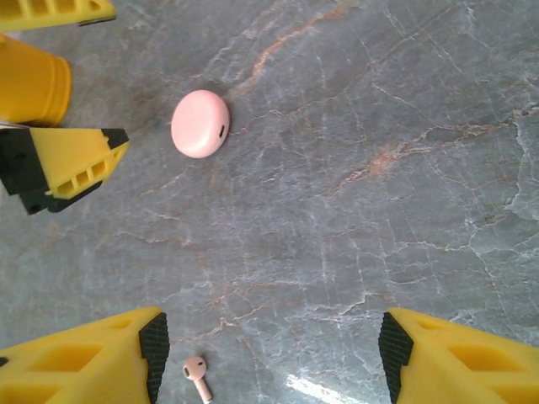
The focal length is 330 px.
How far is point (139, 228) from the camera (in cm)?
29.1
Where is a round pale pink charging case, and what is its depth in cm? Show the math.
Position in the image: (200, 119)
Edge pixels: (185, 154), (215, 94)
Apparent size = sqrt((215 - 185)^2 + (154 - 94)^2) = 67 px
Actual size ≈ 4.8 cm
Distance from the camera = focal length * actual size / apparent size = 330 * 4.8 / 67 = 23.6 cm
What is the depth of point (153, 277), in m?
0.276
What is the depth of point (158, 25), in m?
0.297
